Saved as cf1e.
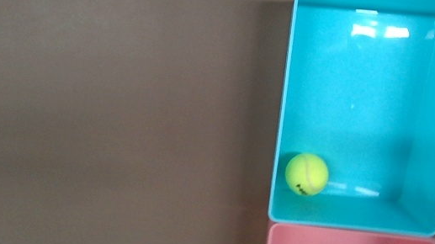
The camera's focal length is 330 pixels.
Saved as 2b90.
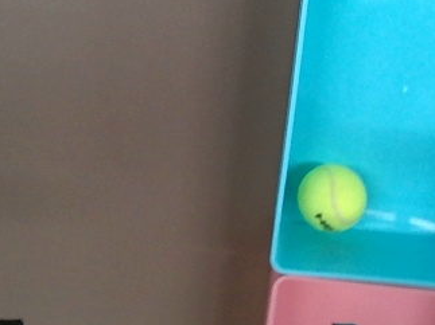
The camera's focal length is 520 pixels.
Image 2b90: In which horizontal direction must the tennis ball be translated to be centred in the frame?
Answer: left
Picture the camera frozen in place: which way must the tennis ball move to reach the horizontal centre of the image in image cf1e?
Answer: left
